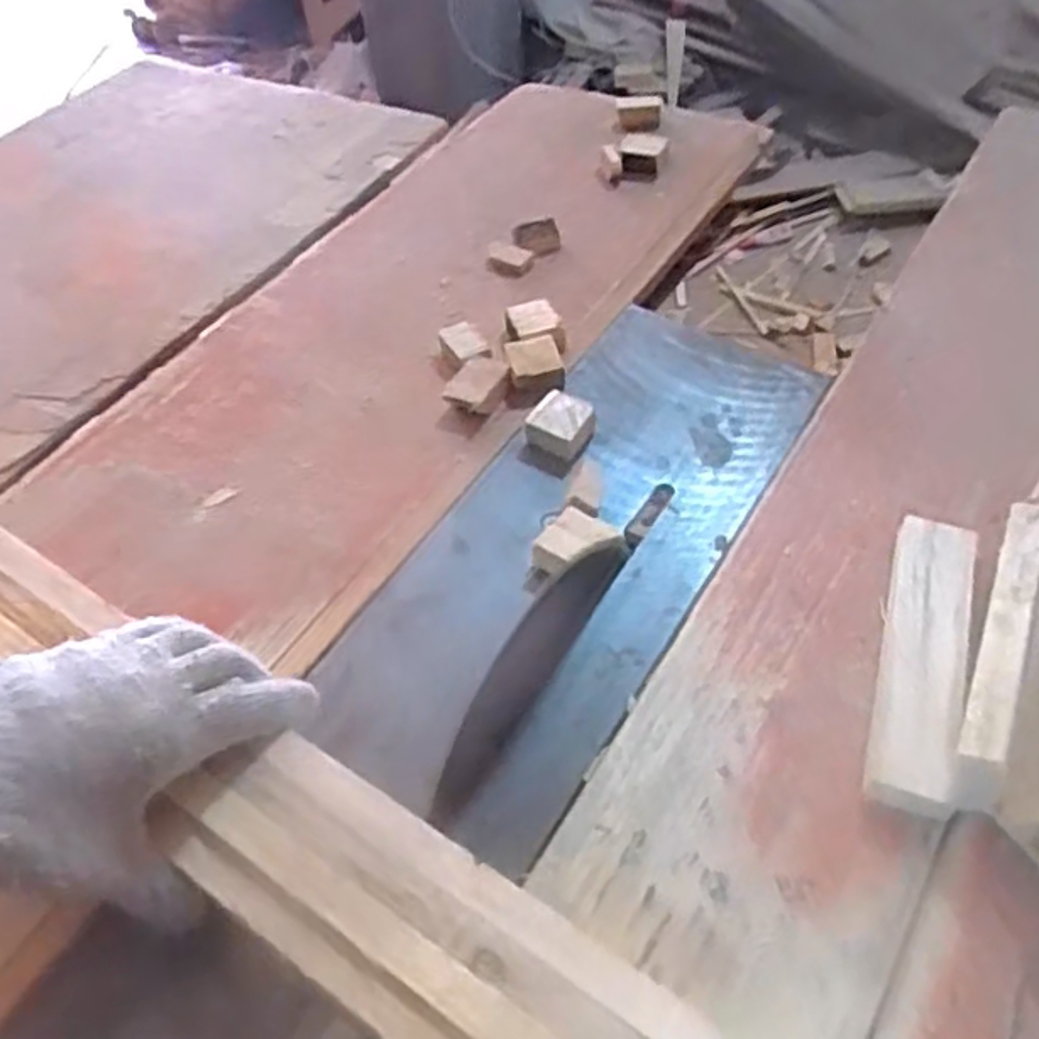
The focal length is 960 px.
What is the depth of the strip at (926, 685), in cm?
46.5
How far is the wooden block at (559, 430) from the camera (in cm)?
58.9
